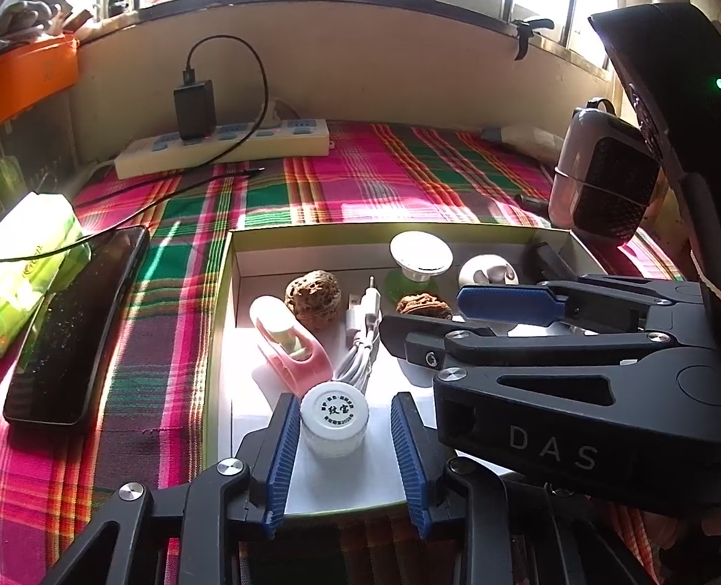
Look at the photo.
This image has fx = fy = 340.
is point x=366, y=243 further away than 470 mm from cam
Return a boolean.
False

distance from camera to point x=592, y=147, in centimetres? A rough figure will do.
About 22 cm

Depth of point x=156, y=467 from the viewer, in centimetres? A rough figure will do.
About 11 cm

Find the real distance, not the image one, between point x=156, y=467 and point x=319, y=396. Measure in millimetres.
About 82 mm

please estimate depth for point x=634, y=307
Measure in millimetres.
About 97 mm

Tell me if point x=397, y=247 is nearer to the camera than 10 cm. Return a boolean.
False

